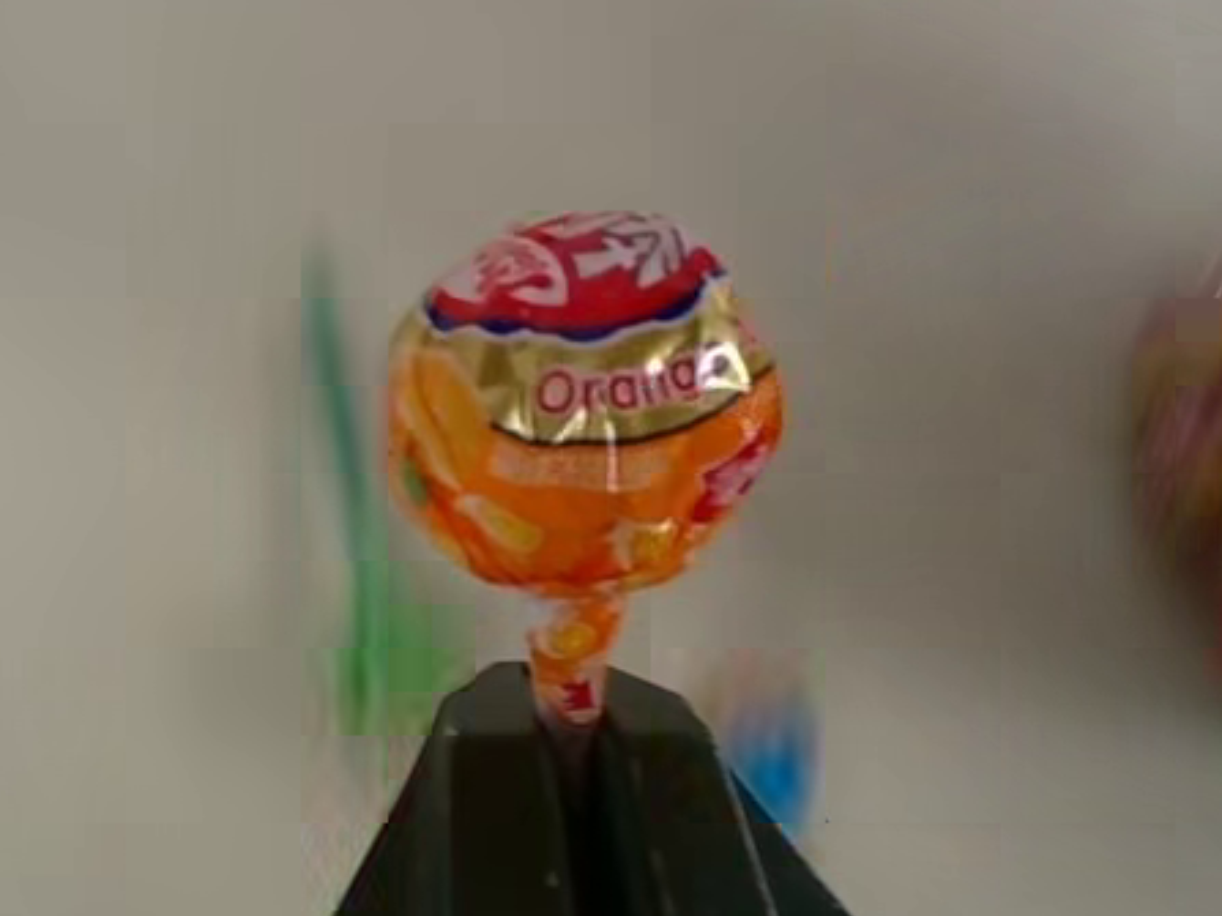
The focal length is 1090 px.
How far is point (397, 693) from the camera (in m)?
0.169
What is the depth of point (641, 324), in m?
0.079
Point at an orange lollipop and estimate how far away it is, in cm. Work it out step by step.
Pixel: (580, 400)
Edges: (440, 543), (742, 317)
Span in the image = sqrt((742 - 440)**2 + (543 - 317)**2) = 377 px
Physical span ~ 2.9 cm
Distance from the camera = focal length * physical span / span in the image = 1090 * 2.9 / 377 = 8.4 cm
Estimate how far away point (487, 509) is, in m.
0.079
